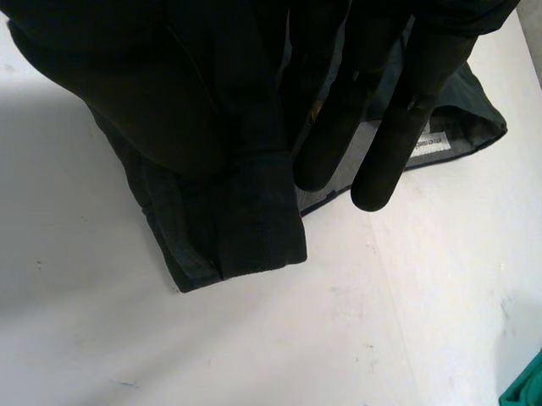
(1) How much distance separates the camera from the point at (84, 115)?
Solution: 14.0 centimeters.
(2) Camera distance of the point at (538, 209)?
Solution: 42.4 centimeters.
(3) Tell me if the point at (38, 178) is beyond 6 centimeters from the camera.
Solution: Yes.
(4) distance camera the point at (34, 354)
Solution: 11.5 centimeters.
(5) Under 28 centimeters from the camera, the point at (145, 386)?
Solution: Yes.
